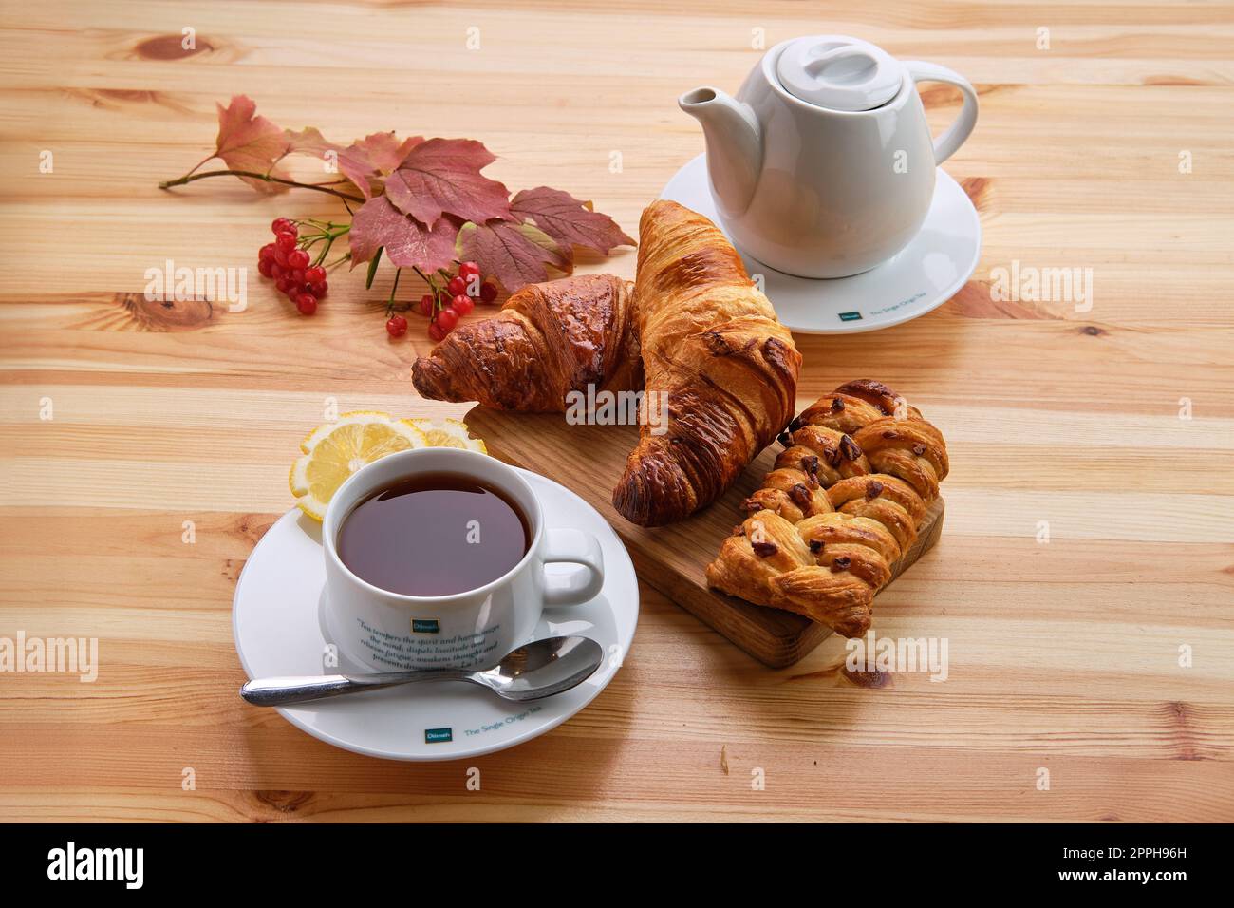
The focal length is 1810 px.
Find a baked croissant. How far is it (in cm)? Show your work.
Location: (700, 368)
Opposite edges: (692, 512), (704, 217)
Span in pixels = sqrt((704 - 692)**2 + (512 - 217)**2) = 295 px
Actual span ~ 12.6 cm
Depth = focal length * actual span / span in pixels = 1810 * 12.6 / 295 = 77.3 cm
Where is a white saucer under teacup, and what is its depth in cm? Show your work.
Location: (424, 707)
Opposite edges: (235, 648), (628, 644)
Span in pixels = sqrt((628 - 235)**2 + (648 - 644)**2) = 393 px
Actual span ~ 15.0 cm
Depth = focal length * actual span / span in pixels = 1810 * 15.0 / 393 = 69.1 cm
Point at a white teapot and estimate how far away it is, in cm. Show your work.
Location: (826, 153)
Opposite edges: (712, 196), (976, 99)
Span in pixels = sqrt((976 - 712)**2 + (196 - 99)**2) = 281 px
Actual span ~ 13.1 cm
Depth = focal length * actual span / span in pixels = 1810 * 13.1 / 281 = 84.4 cm
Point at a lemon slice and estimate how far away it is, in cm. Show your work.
Location: (345, 454)
Opposite edges: (291, 489), (402, 419)
Span in pixels = sqrt((402 - 291)**2 + (489 - 419)**2) = 131 px
Actual span ~ 5.5 cm
Depth = focal length * actual span / span in pixels = 1810 * 5.5 / 131 = 76.0 cm
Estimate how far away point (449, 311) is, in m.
0.887
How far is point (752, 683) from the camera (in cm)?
73.5
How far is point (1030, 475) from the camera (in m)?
0.823
